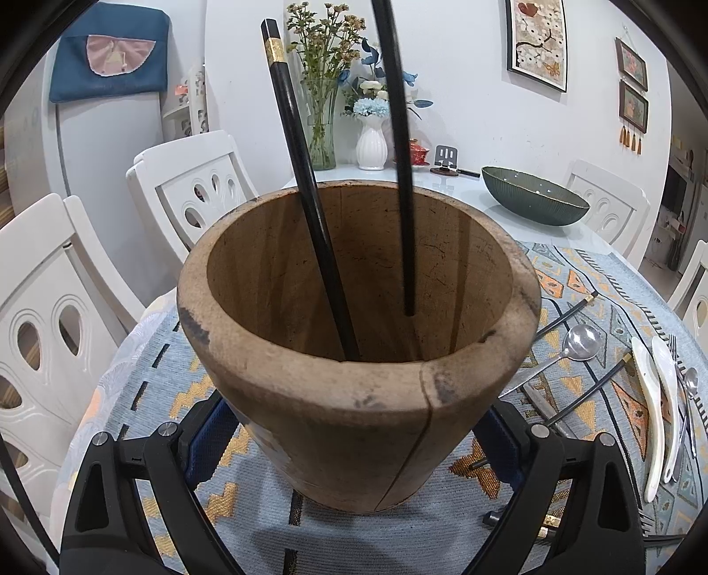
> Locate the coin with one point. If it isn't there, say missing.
missing
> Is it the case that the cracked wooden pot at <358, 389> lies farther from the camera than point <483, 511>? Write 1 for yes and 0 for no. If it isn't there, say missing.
0
